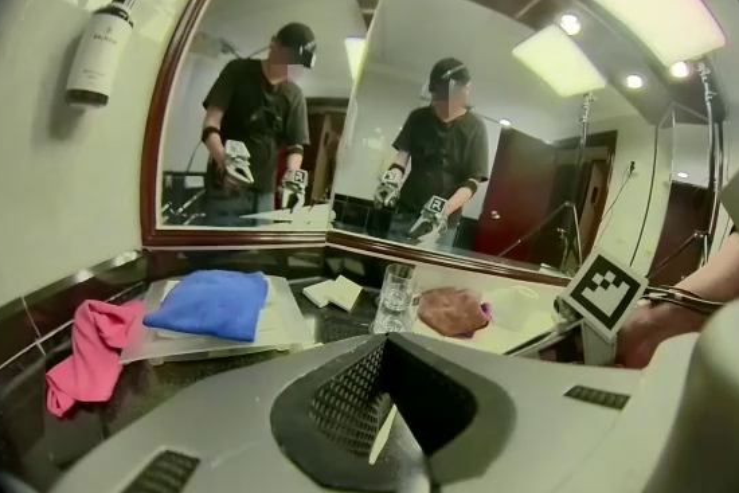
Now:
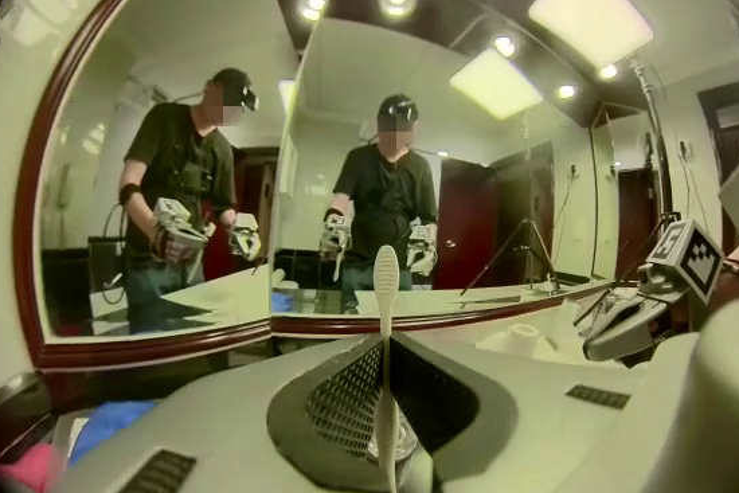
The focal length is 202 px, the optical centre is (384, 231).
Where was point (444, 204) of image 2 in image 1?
[497, 173]
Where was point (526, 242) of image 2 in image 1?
[563, 225]
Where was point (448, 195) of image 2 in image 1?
[503, 164]
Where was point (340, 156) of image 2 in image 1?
[403, 113]
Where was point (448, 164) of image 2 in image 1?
[508, 134]
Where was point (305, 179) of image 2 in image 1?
[363, 131]
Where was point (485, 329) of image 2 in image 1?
[493, 283]
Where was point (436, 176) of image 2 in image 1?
[492, 143]
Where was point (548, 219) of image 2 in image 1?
[599, 212]
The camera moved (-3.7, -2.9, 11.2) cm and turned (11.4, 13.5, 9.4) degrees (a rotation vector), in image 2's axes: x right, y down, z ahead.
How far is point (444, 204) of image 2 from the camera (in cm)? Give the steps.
In image 1: (497, 173)
Lens distortion: too large to triangulate
Estimated depth: about 195.5 cm
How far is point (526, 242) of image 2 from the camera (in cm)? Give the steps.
In image 1: (563, 225)
Lens distortion: too large to triangulate
Estimated depth: about 88.9 cm
